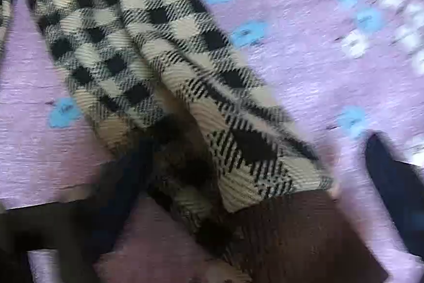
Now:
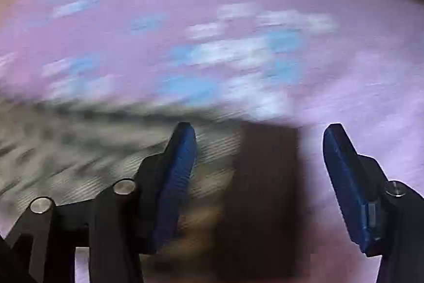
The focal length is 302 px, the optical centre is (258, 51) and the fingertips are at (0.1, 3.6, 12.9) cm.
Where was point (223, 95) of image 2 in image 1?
[391, 33]
